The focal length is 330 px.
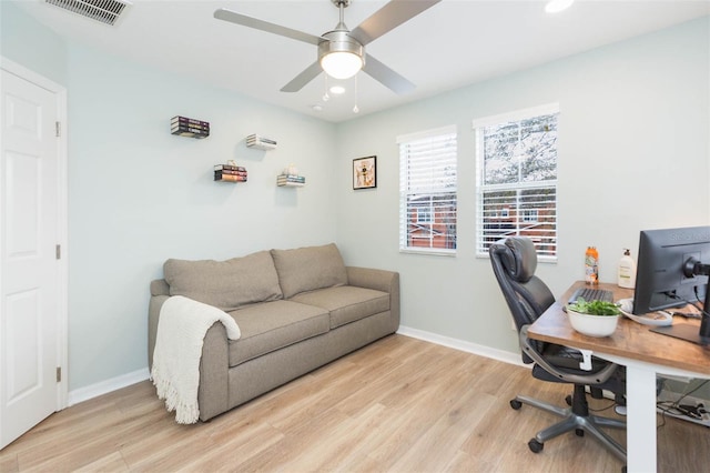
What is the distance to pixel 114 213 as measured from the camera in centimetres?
252

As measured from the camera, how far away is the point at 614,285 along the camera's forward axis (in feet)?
7.70

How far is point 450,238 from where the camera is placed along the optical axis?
131 inches

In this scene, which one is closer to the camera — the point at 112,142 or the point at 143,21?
the point at 143,21

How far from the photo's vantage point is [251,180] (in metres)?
3.41

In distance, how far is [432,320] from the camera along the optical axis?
3467 millimetres

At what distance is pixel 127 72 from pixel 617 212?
3.87 m

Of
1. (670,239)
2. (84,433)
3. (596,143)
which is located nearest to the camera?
(670,239)

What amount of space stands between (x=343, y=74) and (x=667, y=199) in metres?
2.32

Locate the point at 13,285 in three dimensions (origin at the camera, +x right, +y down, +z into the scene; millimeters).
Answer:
(-1965, 284, 1895)

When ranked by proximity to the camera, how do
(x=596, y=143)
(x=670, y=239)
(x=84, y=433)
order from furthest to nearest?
(x=596, y=143), (x=84, y=433), (x=670, y=239)

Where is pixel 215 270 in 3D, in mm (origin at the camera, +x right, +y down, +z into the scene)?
(-1190, 289, 2811)

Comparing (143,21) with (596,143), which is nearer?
(143,21)

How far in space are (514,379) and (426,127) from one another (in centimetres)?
247

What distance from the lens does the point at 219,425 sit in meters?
2.04

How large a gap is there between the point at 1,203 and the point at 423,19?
267 centimetres

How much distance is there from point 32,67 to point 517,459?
3.59 m

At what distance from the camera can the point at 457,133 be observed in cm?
321

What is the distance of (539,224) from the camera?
9.15 ft

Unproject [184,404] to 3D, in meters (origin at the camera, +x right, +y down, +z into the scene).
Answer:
(-1.04, 1.03, 2.01)

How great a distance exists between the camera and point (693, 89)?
2.15 metres

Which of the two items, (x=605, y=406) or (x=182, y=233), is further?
(x=182, y=233)

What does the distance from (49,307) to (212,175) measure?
1.54 metres
